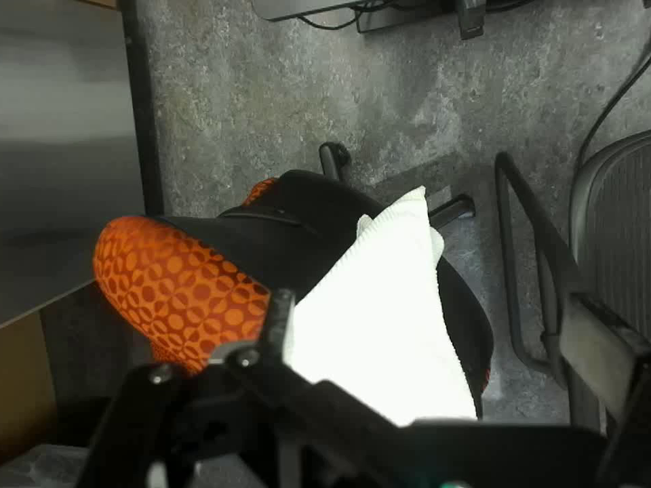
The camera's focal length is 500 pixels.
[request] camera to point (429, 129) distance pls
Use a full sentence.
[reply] Along the camera's viewing axis, point (429, 129) is 120 centimetres out.
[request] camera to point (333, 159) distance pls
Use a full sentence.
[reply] Along the camera's viewing axis, point (333, 159) is 121 centimetres out.
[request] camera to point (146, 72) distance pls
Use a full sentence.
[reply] Along the camera's viewing axis, point (146, 72) is 133 centimetres out.
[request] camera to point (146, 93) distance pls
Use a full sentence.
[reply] Along the camera's viewing axis, point (146, 93) is 135 centimetres out.
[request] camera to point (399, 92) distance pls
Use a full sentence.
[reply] Along the camera's viewing axis, point (399, 92) is 118 centimetres out.
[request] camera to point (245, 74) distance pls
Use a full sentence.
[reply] Along the camera's viewing axis, point (245, 74) is 126 centimetres out.
